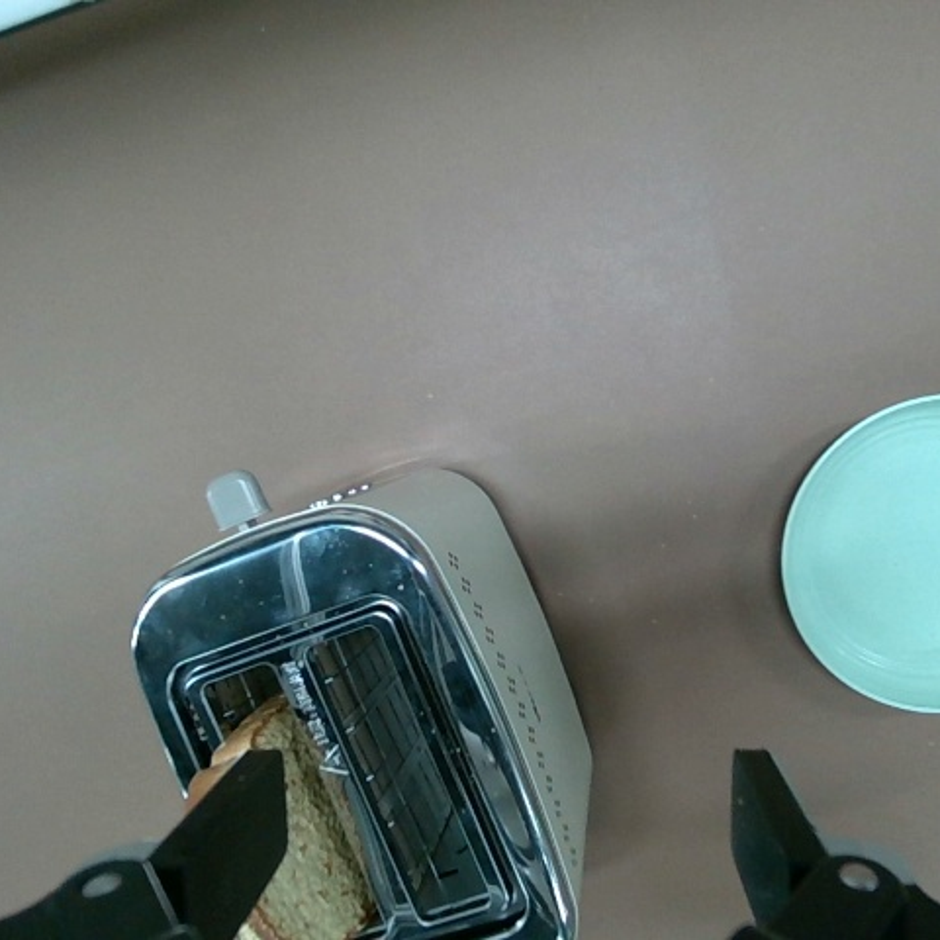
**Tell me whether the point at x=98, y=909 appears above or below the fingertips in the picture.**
below

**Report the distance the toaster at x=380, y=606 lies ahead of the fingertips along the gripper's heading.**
160 millimeters

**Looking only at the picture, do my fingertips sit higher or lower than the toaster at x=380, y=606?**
lower

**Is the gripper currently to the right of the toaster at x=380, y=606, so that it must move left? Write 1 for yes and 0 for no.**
1

